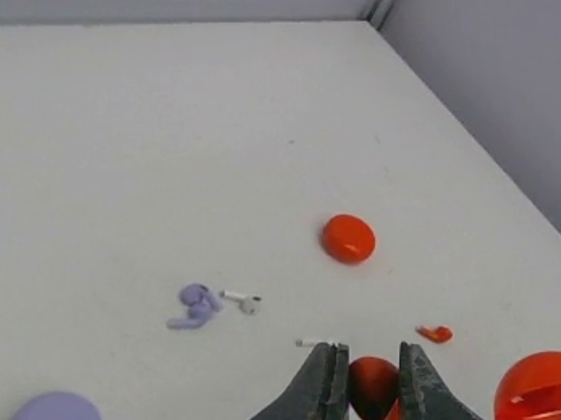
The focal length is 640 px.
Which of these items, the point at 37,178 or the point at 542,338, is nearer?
the point at 37,178

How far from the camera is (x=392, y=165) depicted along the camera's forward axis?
69.5 centimetres

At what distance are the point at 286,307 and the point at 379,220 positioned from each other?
163mm

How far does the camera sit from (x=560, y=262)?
697mm

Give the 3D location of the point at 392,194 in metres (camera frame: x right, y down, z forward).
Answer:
(0.117, -0.016, 0.659)

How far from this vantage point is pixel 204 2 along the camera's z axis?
74.4cm

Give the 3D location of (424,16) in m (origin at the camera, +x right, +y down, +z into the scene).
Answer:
(0.198, -0.263, 0.879)

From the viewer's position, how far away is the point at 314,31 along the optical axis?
2.685 ft

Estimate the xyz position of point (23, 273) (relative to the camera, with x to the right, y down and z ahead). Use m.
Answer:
(-0.170, 0.044, 0.448)

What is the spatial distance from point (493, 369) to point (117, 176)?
0.363 metres

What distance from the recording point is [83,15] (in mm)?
669

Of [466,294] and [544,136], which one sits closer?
[466,294]

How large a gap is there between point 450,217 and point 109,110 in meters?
0.352

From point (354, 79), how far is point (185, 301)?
0.412 metres

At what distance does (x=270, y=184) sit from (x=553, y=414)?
426 mm

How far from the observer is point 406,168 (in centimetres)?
70.1

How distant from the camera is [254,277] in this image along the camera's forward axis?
0.518 m

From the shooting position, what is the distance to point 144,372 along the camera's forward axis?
1.406ft

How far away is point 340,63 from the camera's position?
794 mm

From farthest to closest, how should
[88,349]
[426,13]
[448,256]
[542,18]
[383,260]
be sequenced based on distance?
[426,13]
[542,18]
[448,256]
[383,260]
[88,349]

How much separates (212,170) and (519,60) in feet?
1.431

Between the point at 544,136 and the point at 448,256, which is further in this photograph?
the point at 544,136

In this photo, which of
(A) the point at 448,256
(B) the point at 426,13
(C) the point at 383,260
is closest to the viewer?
(C) the point at 383,260
